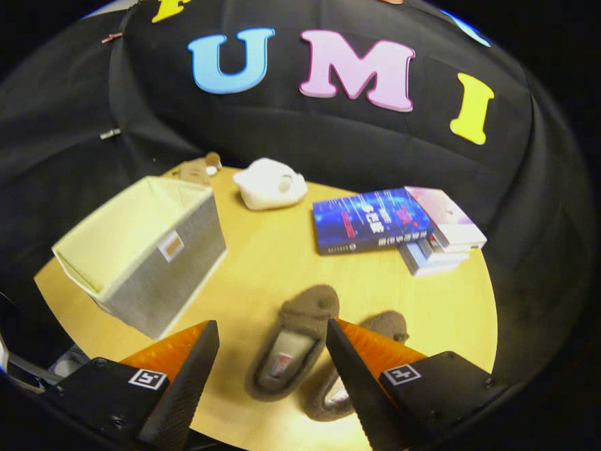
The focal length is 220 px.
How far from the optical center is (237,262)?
0.446m

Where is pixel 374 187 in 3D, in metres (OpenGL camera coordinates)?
(0.272, 0.160, -0.780)

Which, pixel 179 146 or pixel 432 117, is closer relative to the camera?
pixel 432 117

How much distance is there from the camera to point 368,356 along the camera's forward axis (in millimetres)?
91

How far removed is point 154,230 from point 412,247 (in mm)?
610

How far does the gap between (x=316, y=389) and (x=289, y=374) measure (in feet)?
0.208

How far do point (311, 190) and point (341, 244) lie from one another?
31.4 centimetres

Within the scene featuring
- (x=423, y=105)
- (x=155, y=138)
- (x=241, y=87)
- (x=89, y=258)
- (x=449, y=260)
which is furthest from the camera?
(x=155, y=138)

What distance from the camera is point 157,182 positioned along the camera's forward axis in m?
0.388

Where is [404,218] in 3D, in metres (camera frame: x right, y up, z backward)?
(0.239, 0.019, -0.472)

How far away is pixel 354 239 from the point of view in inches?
17.80

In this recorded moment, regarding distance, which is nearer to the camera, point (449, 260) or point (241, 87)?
point (449, 260)

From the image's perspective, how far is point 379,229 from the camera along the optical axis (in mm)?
462

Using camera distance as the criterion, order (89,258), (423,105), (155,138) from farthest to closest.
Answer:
(155,138) → (423,105) → (89,258)

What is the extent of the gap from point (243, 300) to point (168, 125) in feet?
3.008

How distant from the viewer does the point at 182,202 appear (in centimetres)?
40.2

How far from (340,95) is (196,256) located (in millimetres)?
655

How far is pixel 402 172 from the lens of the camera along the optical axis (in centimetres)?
71.9

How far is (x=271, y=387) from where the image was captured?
22.7 centimetres

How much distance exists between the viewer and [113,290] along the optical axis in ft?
0.608

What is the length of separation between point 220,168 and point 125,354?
78.4cm

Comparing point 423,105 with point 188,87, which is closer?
point 423,105

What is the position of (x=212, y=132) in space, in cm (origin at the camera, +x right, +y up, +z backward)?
(-33.5, 43.1, -76.7)
